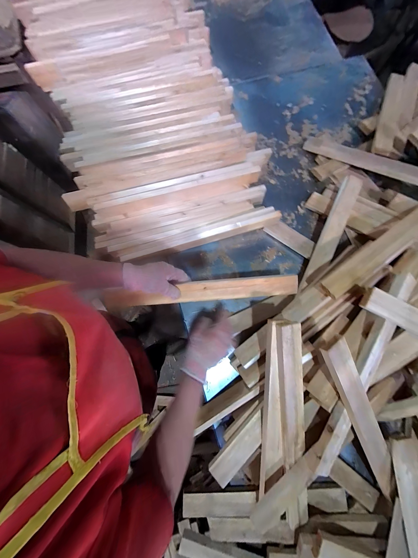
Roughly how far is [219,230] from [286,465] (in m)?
0.610

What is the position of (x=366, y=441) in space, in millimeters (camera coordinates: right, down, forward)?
(353, 361, 434)

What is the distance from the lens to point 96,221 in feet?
1.978

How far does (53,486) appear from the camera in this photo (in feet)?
0.522

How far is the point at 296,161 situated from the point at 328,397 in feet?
2.475

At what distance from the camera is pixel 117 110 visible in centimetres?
62.5

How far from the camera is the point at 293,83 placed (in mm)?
779

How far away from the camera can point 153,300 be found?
0.499 meters

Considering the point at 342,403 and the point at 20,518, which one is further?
the point at 342,403

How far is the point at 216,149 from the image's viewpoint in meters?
0.601

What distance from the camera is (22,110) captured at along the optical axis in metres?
1.100

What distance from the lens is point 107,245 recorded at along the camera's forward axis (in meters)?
0.587

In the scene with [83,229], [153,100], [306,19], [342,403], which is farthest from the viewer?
[83,229]

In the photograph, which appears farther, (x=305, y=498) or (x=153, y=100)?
(x=153, y=100)

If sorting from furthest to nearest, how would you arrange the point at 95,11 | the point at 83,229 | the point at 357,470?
the point at 83,229 → the point at 95,11 → the point at 357,470

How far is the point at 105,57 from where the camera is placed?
68.9 cm

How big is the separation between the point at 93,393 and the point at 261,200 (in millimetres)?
649

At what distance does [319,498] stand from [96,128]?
1230 mm

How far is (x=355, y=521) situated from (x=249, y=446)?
352 mm

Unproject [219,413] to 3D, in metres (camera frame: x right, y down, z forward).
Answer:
(0.027, 0.347, 0.500)

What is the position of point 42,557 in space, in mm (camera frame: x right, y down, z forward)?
(-119, 199, 138)

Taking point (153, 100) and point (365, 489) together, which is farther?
point (153, 100)

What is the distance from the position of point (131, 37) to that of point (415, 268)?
1.221 metres
